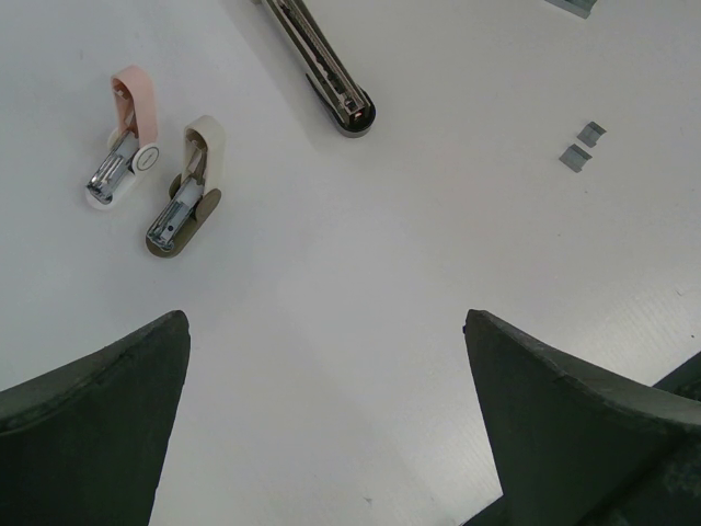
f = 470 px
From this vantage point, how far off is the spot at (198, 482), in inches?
12.9 in
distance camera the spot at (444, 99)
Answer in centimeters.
35.6 cm
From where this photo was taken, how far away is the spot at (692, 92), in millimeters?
355 mm
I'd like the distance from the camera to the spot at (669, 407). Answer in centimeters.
7.6 cm
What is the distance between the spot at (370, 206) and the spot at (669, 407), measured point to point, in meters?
0.282 m
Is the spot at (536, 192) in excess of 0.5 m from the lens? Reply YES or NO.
NO
